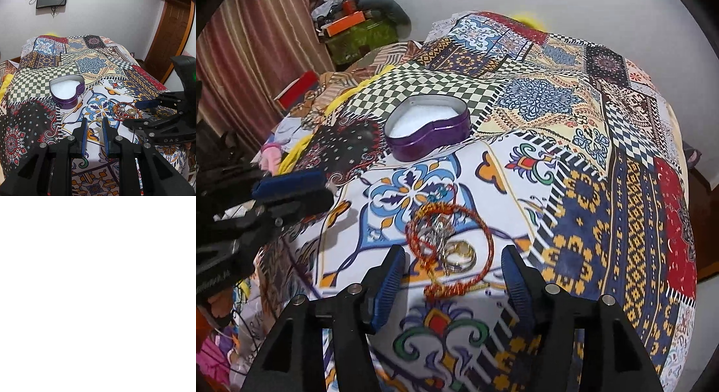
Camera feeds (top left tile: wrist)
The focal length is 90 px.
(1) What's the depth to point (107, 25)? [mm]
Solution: Somewhere near 1162 millimeters.
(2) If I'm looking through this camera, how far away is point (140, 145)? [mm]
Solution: About 70 millimeters.
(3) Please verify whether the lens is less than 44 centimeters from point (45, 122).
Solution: Yes.
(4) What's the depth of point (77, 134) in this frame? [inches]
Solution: It's about 3.4 inches away.
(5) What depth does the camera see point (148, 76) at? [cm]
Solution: 37.8 centimeters, roughly.
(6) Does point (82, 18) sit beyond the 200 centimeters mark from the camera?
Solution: No.
